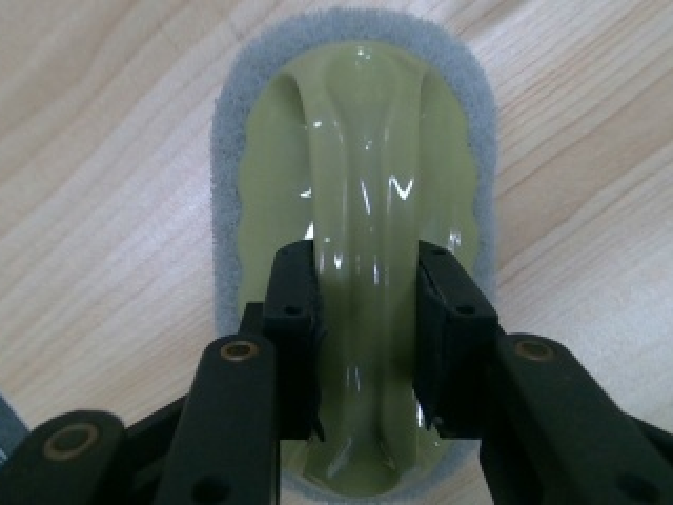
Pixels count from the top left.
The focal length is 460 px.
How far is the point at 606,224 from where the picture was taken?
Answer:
about 15.1 centimeters
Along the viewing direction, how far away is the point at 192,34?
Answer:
about 14.7 centimeters
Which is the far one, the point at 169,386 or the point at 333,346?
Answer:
the point at 169,386
